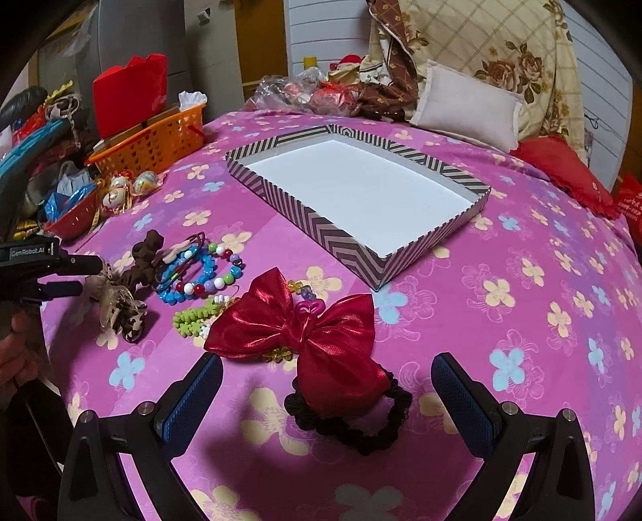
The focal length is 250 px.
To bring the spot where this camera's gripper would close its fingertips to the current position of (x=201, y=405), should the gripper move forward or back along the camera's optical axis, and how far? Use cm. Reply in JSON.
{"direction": "back", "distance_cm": 4.8}

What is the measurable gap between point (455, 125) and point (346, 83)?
0.481 metres

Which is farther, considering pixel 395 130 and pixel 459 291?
pixel 395 130

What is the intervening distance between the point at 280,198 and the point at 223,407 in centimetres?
20.3

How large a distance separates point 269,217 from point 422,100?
0.865 m

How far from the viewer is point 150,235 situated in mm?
204

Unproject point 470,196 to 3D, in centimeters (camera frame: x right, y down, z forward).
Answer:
(20.4, -12.2, 28.3)

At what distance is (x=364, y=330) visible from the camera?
0.501 ft

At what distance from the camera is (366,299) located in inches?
6.14

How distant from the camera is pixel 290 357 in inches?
6.32

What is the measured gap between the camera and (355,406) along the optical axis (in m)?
0.116

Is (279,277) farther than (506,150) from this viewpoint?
No

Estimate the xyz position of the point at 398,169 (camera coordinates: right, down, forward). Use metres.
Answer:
(0.117, -0.179, 0.341)

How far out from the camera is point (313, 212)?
8.05 inches

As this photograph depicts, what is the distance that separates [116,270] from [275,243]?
0.214 meters

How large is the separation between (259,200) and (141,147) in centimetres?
36.2

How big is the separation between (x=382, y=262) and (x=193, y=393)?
0.141 meters

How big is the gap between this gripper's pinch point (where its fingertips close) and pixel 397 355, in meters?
0.059

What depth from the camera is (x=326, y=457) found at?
0.117 meters

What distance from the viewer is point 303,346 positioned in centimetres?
13.8

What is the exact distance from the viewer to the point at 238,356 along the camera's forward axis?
0.480 ft

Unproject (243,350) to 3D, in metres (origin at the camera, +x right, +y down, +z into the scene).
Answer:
(-0.049, 0.040, 0.143)

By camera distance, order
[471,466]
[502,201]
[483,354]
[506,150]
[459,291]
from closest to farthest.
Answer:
1. [471,466]
2. [483,354]
3. [459,291]
4. [502,201]
5. [506,150]

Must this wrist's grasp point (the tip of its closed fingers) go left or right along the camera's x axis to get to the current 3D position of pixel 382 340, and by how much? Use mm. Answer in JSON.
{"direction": "right", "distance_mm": 41}

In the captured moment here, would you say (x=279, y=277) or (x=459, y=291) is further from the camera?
(x=459, y=291)

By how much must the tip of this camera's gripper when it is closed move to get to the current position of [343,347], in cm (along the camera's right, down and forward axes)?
(1.0, -0.1, 0.7)

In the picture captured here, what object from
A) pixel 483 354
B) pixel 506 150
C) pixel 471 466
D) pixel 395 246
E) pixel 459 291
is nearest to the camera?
pixel 471 466
